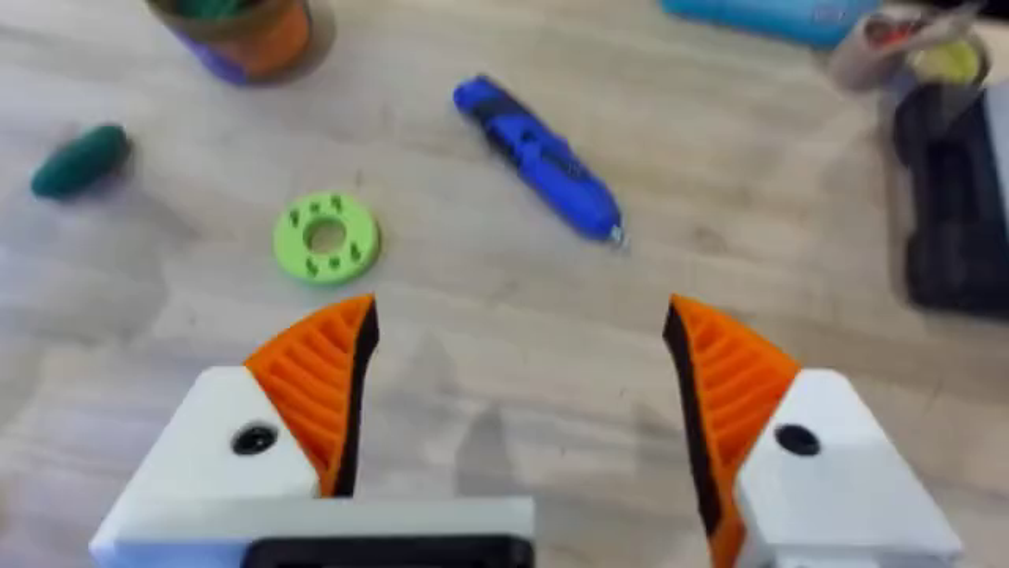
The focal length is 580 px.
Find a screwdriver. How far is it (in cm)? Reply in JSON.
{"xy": [536, 158], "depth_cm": 52.6}
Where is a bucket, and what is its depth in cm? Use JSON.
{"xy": [238, 32], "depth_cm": 50.3}
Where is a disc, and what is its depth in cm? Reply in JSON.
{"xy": [328, 237], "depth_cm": 52.8}
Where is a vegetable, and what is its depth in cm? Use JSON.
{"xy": [79, 161], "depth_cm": 51.4}
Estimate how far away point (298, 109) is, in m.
0.577
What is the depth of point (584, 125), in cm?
58.8
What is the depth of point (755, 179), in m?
0.578
